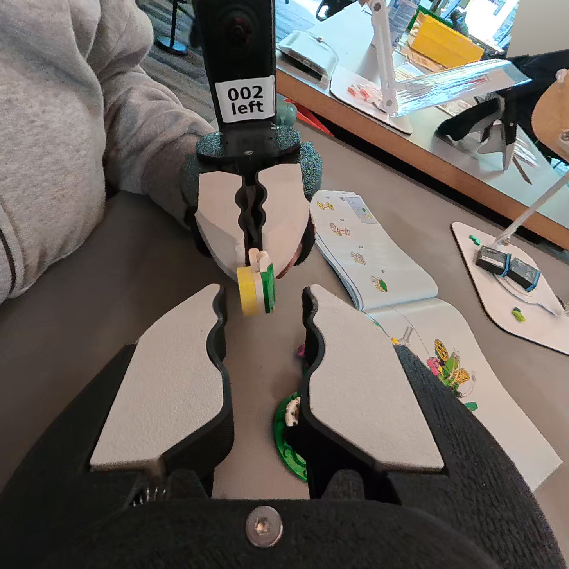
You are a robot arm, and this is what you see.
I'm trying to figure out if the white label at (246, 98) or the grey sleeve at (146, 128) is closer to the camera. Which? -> It's the white label.
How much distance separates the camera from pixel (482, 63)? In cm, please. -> The depth is 68.2 centimetres.
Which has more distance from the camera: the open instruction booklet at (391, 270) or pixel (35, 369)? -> It would be the open instruction booklet at (391, 270).
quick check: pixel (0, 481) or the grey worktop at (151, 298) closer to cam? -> The closer one is pixel (0, 481).
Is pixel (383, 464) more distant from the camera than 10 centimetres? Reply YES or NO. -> NO
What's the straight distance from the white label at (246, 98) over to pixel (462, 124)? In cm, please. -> About 60.5 centimetres apart.
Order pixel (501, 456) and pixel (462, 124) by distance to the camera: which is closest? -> It looks like pixel (501, 456) is nearer.
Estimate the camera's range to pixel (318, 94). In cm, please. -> Roughly 56.2 centimetres from the viewpoint.
